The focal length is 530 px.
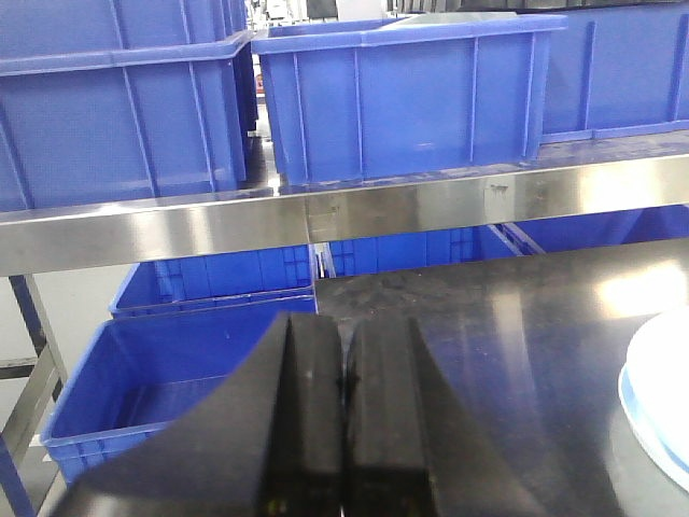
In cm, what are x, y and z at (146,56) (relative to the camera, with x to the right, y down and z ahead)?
(-20.1, -19.5, 58.5)

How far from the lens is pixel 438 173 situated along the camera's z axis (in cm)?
62.4

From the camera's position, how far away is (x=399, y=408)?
0.271 feet

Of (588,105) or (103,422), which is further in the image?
(103,422)

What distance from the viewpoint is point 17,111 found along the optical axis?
61.1cm

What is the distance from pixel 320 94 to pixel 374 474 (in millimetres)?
556

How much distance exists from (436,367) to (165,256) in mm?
686

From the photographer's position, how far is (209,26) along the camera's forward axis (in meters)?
0.596

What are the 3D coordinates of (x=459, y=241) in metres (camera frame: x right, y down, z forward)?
(0.323, 0.017, 1.337)

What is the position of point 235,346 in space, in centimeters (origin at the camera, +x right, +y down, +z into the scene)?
(-29.3, 34.2, 163.4)

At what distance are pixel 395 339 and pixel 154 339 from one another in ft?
5.526

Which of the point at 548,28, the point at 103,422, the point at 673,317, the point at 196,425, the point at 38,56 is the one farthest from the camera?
the point at 103,422

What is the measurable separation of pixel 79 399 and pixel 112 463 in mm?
1572

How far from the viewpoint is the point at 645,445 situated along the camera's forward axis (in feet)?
1.151

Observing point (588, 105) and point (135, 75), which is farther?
point (588, 105)

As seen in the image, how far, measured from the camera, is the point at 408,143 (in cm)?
62.4

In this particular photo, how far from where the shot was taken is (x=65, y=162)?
1.912 ft

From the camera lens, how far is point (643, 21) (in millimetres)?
721

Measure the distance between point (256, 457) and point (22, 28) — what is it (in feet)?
2.078

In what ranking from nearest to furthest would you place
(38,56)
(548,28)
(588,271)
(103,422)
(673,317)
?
(673,317), (38,56), (548,28), (588,271), (103,422)

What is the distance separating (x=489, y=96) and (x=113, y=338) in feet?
4.663

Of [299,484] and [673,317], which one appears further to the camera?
[673,317]

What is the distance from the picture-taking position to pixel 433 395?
8.6 centimetres
